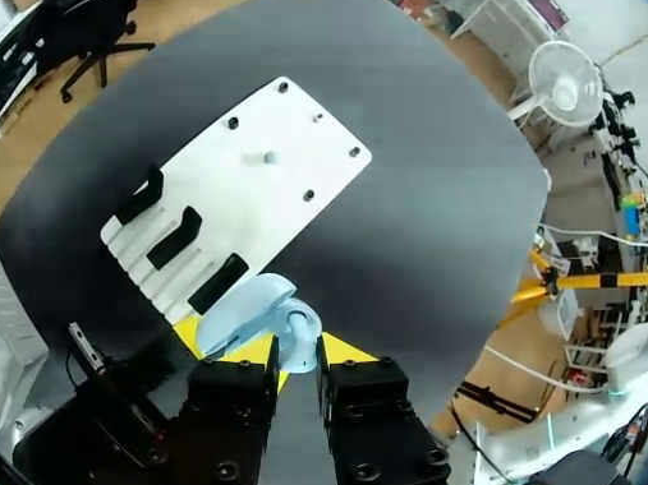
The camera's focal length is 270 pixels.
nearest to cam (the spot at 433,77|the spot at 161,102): the spot at 161,102
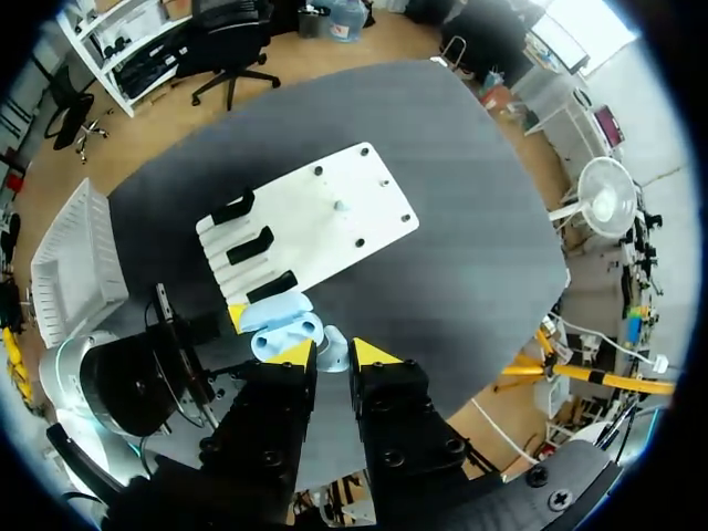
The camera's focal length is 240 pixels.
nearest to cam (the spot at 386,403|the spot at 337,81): the spot at 386,403
